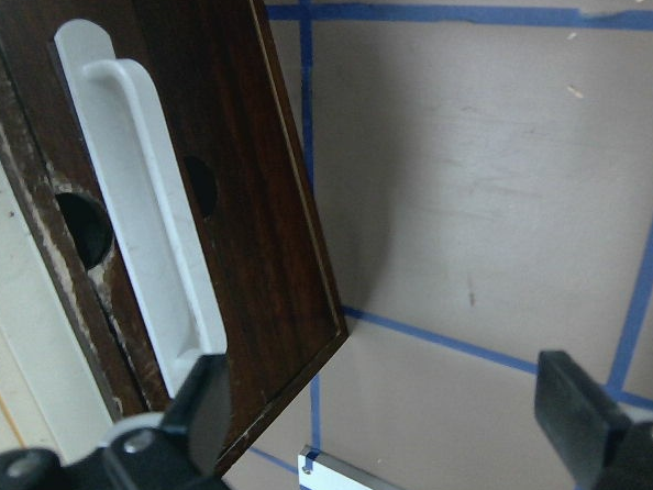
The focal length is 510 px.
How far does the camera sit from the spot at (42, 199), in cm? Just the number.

23.2

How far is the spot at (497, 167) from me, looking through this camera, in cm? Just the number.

32.4

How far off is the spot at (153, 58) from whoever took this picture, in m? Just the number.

0.284

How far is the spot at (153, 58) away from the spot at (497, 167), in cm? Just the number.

21.4

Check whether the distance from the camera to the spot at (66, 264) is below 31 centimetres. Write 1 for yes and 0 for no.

1

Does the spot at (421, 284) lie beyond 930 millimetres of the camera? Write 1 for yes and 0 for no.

0

